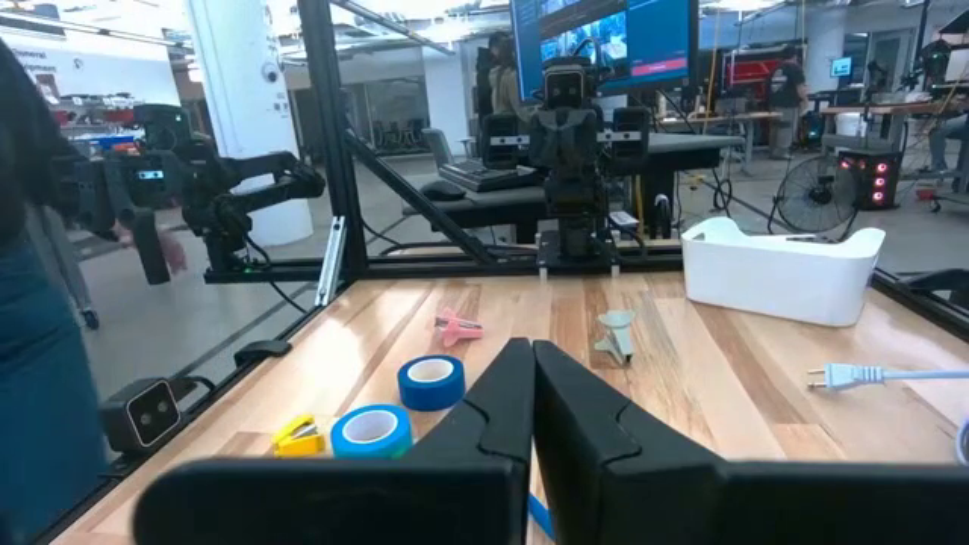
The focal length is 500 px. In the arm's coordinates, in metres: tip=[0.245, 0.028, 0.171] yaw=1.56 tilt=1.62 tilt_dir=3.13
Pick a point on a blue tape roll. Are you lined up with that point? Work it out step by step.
Blue tape roll: at (432, 376)
Going straight down, the gripper lands: below the picture
Offset right in the picture ≈ -0.076 m
Offset up in the picture ≈ 0.318 m
Picture right, in the arm's axes = (cos(yaw), sin(yaw)) = (cos(1.56), sin(1.56)) = (0.011, 1.000)
Picture up, in the arm's axes = (-sin(yaw), cos(yaw)) = (-1.000, 0.011)
Move = offset right × picture right + offset up × picture up = -0.076 × (0.011, 1.000) + 0.318 × (-1.000, 0.011) = (-0.319, -0.073) m
New position = tip + move = (0.245, 0.028) + (-0.319, -0.073) = (-0.074, -0.045) m
Length of the move = √((-0.319)² + (-0.073)²) = 0.327 m
Lined up (within 0.02 m)? 0.327 ≥ 0.02, so no
